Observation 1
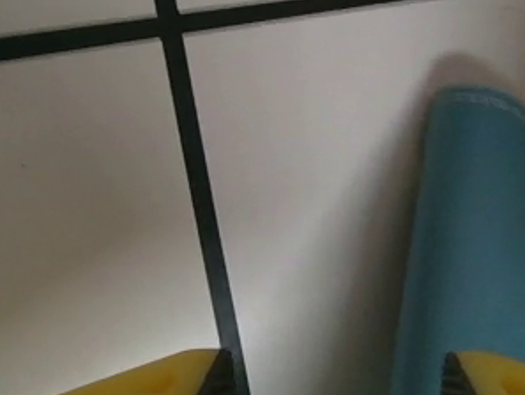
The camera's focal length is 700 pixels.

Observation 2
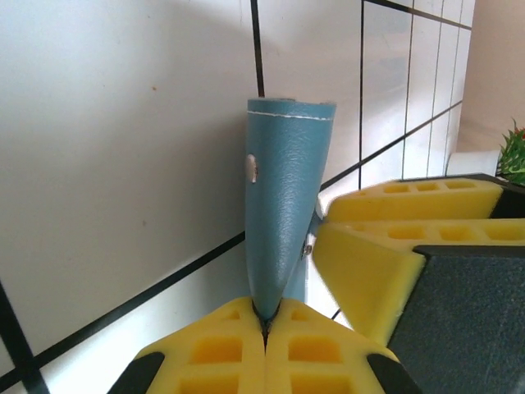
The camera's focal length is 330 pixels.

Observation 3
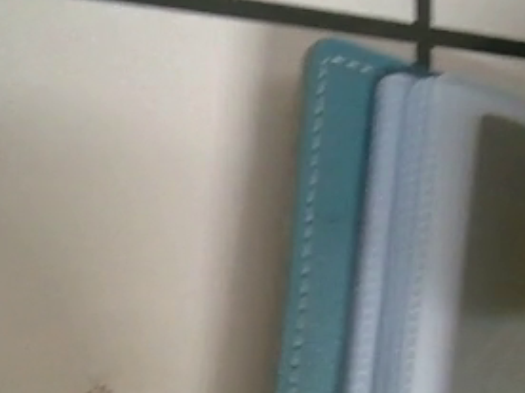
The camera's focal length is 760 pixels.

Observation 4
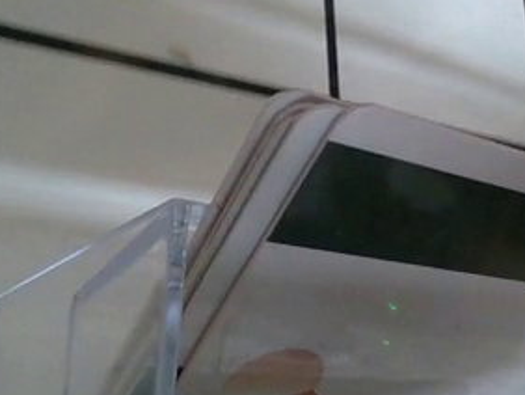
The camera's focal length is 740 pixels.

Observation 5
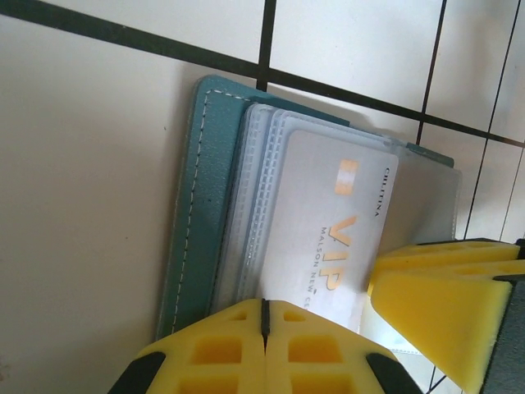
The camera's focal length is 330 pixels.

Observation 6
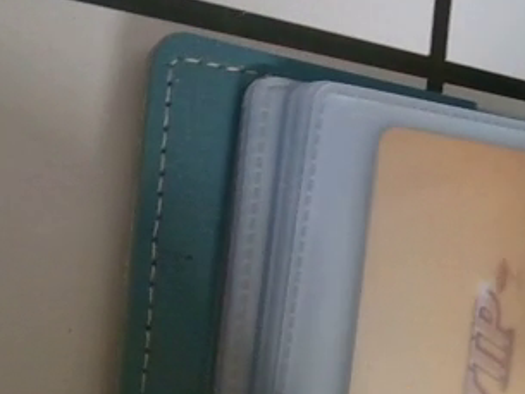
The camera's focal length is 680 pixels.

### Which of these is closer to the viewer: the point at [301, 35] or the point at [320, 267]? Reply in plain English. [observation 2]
Comparing the point at [301, 35] with the point at [320, 267], the nearer to the camera is the point at [320, 267].

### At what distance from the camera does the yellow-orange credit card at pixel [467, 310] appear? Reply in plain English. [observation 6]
The estimated depth of the yellow-orange credit card at pixel [467, 310] from the camera is 0.106m.

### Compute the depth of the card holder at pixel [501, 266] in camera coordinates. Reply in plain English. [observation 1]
The photo places the card holder at pixel [501, 266] at a depth of 0.139m.

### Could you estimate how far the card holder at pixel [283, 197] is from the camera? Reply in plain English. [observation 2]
Relative to the camera, the card holder at pixel [283, 197] sits at a depth of 0.074m.

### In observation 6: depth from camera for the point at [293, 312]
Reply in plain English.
Looking through the camera, the point at [293, 312] is about 0.094m away.

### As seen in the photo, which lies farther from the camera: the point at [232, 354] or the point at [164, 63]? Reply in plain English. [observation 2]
Seen from the camera, of the point at [232, 354] and the point at [164, 63] the further one is the point at [164, 63].

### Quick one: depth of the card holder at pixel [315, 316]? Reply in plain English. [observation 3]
Measured from the camera, the card holder at pixel [315, 316] is 0.125m away.

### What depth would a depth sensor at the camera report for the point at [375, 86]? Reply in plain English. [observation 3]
The distance from the camera to the point at [375, 86] is 0.132m.

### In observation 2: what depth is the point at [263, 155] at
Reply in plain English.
The photo places the point at [263, 155] at a depth of 0.074m.

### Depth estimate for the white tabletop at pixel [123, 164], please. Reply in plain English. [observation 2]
The estimated depth of the white tabletop at pixel [123, 164] from the camera is 0.090m.

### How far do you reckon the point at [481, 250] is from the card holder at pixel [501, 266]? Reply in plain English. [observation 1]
A straight line from the point at [481, 250] to the card holder at pixel [501, 266] would be 0.007m long.

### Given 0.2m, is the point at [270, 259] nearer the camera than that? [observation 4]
yes

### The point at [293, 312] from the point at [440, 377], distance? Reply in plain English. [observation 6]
As the crow flies, the point at [293, 312] to the point at [440, 377] is 0.028m.

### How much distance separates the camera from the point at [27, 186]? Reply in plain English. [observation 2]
The distance from the camera to the point at [27, 186] is 0.073m.

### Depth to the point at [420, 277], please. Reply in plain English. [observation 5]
Relative to the camera, the point at [420, 277] sits at a depth of 0.108m.

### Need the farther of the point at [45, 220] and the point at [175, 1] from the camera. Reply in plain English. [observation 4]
Between the point at [175, 1] and the point at [45, 220], the one that lies farther from the camera is the point at [175, 1].

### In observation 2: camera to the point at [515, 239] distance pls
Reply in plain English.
The camera sees the point at [515, 239] at a depth of 0.088m.

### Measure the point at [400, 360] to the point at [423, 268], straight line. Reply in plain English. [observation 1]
The distance of the point at [400, 360] from the point at [423, 268] is about 0.018m.

